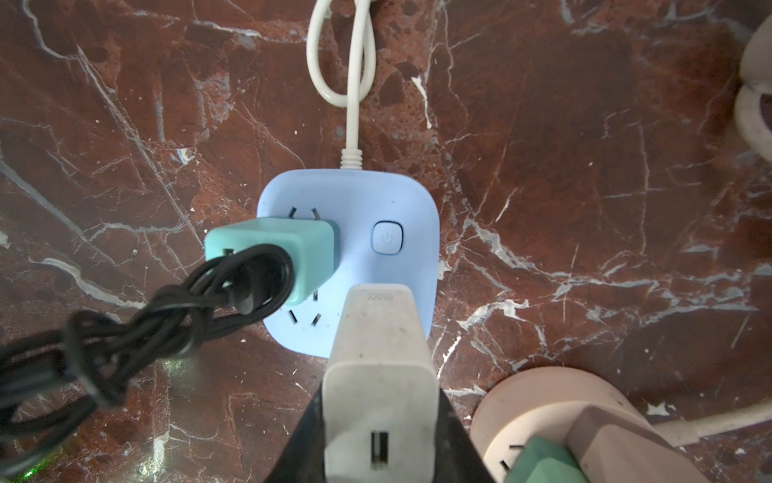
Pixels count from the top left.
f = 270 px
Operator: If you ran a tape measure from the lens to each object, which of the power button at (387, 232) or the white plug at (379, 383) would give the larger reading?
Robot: the power button
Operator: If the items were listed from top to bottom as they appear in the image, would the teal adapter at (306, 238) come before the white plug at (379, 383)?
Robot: yes
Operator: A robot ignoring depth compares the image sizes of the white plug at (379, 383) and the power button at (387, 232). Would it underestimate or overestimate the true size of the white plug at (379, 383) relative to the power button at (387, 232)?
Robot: overestimate
